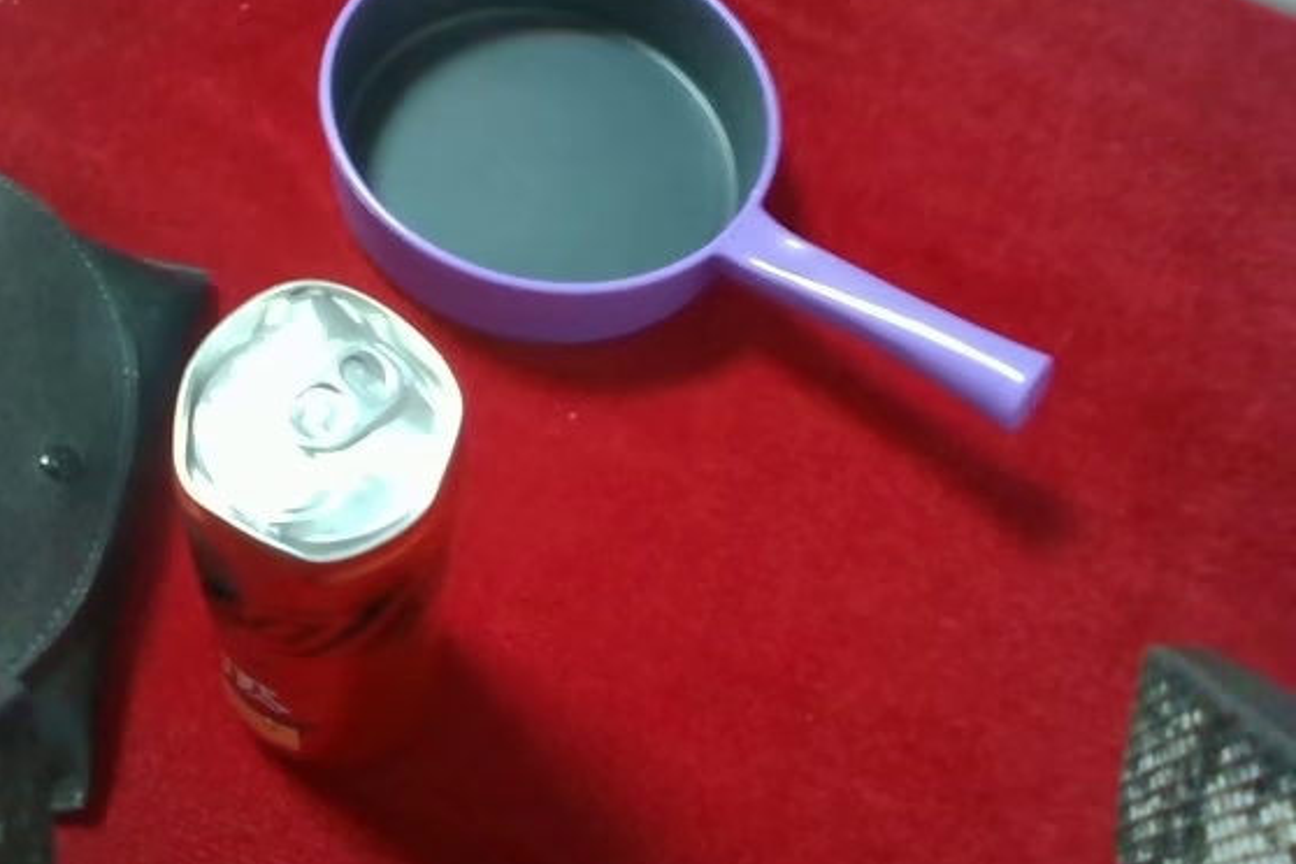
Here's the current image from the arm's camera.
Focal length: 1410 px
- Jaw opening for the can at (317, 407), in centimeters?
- Maybe 4.9 cm.
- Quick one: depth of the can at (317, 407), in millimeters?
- 257 mm from the camera.
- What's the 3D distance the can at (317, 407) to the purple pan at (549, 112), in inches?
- It's about 9.9 in.
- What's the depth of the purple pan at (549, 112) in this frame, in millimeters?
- Maybe 484 mm.
